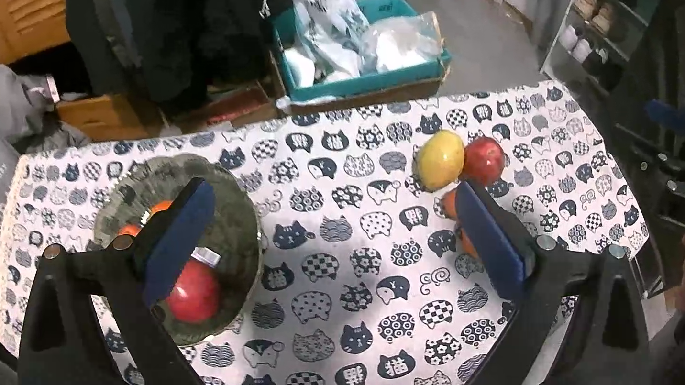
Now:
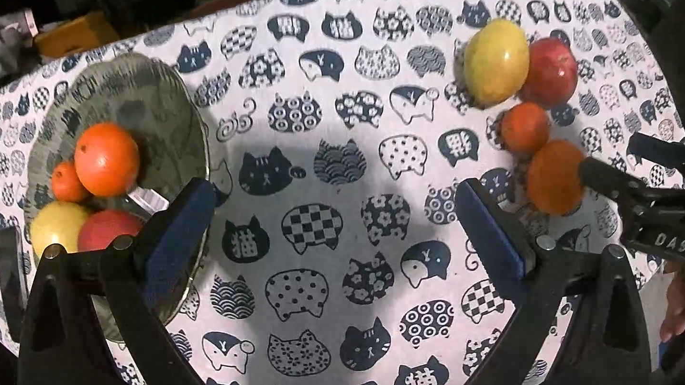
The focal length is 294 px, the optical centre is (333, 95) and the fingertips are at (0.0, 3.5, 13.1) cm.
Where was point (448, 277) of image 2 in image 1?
[408, 298]
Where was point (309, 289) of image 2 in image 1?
[319, 303]
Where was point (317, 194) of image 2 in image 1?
[322, 248]
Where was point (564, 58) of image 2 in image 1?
[491, 151]
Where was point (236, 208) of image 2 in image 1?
[271, 257]
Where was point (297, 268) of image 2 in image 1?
[311, 290]
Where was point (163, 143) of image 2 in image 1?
[213, 217]
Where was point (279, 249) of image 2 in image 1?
[300, 280]
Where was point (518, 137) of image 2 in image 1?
[457, 209]
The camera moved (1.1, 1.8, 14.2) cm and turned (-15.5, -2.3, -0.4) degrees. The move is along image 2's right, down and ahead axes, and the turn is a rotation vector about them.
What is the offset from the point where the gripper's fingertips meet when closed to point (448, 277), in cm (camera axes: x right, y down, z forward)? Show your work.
Match in image 1: (408, 298)
Lens distortion: too large to triangulate
Estimated depth ≈ 17.5 cm
Right of the camera ≈ 8.5 cm
Down from the camera ≈ 13.5 cm
From the fingertips = (right, down, depth) − fingertips = (8.5, 13.5, 17.5) − (0.0, 3.5, 13.1) = (8.5, 10.0, 4.4) cm
If I closed now, would that point be between the fingertips? no
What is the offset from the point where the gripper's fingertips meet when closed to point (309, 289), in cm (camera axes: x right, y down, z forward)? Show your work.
Match in image 1: (319, 303)
Lens distortion: too large to triangulate
Estimated depth ≈ 16.0 cm
Right of the camera ≈ -1.6 cm
Down from the camera ≈ 12.6 cm
From the fingertips = (right, down, depth) − fingertips = (-1.6, 12.6, 16.0) − (0.0, 3.5, 13.1) = (-1.6, 9.1, 2.9) cm
If I closed now, would that point be between the fingertips? no
